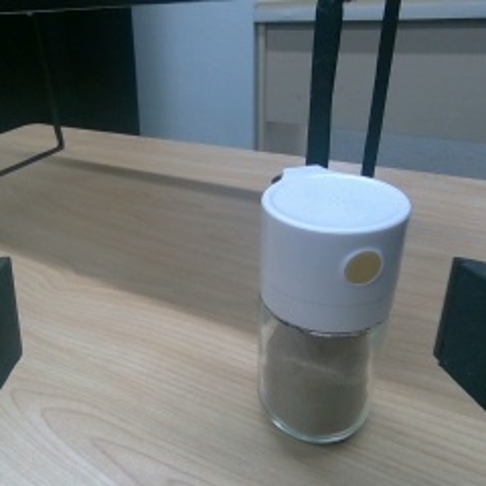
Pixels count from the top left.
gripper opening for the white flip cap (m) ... 0.07
